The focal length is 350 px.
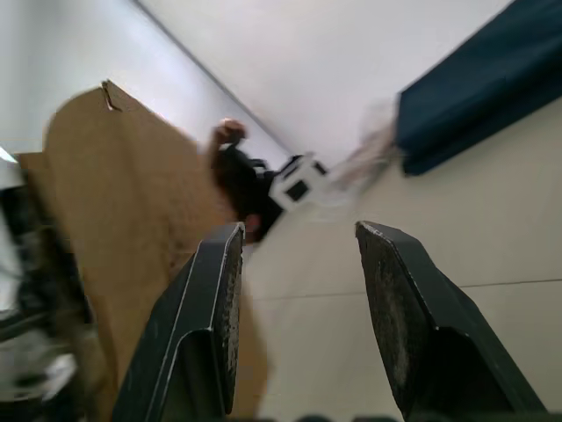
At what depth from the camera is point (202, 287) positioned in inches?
2.63

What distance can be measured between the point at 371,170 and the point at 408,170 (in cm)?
8.1

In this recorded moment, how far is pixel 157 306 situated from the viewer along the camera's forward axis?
0.212 feet

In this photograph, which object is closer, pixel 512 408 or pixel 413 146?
pixel 512 408

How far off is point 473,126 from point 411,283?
377mm

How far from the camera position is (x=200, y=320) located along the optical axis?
0.198ft

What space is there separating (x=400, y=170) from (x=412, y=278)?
0.46 meters

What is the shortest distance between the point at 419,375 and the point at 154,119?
0.11m

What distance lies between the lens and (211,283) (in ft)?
0.22

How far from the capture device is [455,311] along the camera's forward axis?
61 mm

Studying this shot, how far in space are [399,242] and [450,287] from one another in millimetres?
16

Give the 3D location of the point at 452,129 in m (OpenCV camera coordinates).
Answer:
(0.192, -0.089, 0.383)

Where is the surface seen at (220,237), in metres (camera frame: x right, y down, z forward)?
(-0.014, 0.007, 0.081)

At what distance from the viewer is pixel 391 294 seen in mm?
74

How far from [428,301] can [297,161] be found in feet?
2.51

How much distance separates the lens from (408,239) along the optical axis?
3.11 inches

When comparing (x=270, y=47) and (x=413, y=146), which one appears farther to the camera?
(x=270, y=47)

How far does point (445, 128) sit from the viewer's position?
38.5 cm

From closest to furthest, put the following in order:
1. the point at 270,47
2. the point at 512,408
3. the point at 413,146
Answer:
the point at 512,408 < the point at 413,146 < the point at 270,47

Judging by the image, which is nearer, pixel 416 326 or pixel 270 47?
pixel 416 326

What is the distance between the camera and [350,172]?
0.58 metres

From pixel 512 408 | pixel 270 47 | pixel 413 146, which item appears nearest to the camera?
pixel 512 408

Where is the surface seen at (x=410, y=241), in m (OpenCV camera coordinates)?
(0.030, 0.007, 0.079)
